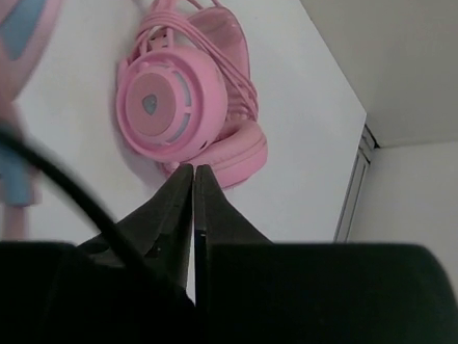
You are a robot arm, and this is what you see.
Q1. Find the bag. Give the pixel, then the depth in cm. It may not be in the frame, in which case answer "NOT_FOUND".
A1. NOT_FOUND

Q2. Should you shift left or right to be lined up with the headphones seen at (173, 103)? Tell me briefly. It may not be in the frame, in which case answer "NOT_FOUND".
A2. Going by the photo, left.

